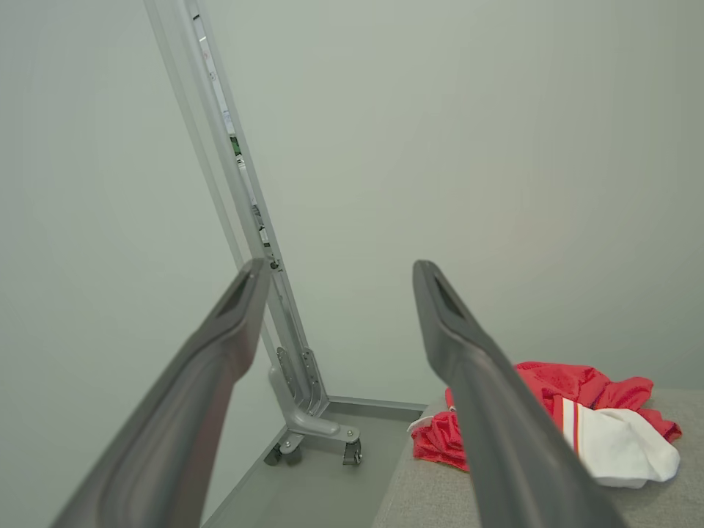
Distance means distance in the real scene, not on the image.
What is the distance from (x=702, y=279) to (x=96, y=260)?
40.03 inches

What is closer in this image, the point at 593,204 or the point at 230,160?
the point at 593,204

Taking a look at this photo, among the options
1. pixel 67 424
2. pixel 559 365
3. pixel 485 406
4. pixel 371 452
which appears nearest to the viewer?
pixel 485 406

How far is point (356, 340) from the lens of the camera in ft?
3.119

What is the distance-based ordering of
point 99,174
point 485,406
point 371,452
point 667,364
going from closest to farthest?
point 485,406, point 99,174, point 667,364, point 371,452

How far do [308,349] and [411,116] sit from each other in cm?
66.8

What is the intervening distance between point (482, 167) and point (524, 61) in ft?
0.594

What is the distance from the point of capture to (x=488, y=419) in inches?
2.60

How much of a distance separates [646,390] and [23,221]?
33.59 inches

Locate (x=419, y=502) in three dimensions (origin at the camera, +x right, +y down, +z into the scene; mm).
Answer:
(70, 250, 382)

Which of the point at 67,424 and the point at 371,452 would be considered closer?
the point at 67,424

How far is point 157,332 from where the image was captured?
0.671 metres

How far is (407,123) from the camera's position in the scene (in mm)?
699

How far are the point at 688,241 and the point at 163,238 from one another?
92.8 cm

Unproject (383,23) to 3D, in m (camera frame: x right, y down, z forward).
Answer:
(0.059, -0.444, 0.644)

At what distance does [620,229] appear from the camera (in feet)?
2.055

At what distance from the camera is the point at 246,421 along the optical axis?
856mm

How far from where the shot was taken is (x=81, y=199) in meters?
0.565

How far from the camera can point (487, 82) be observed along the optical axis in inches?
24.49

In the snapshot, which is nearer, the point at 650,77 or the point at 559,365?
the point at 559,365

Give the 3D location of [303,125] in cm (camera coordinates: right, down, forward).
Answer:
(-10.8, -31.0, 78.7)

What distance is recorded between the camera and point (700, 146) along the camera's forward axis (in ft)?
1.778

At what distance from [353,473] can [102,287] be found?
69.5 centimetres
